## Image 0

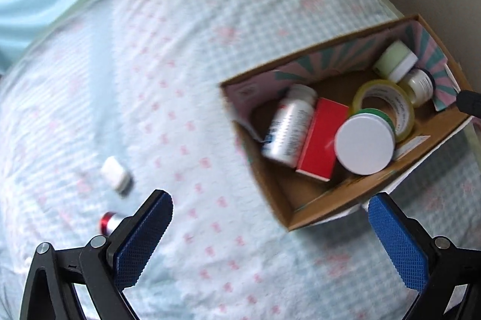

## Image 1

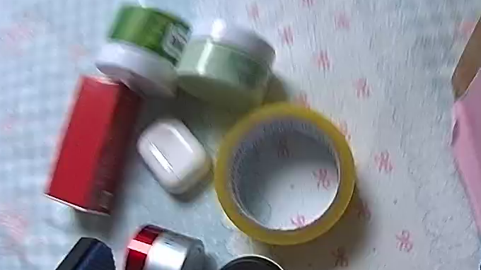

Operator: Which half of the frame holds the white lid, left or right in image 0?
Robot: right
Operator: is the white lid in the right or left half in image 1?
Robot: left
